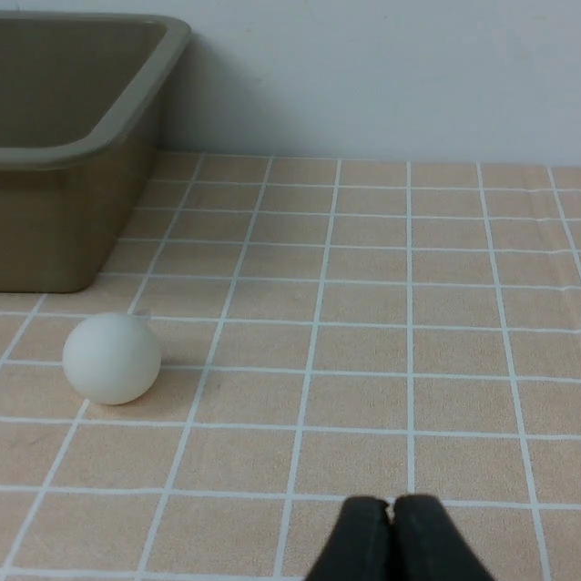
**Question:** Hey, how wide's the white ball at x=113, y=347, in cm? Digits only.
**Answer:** 3.9

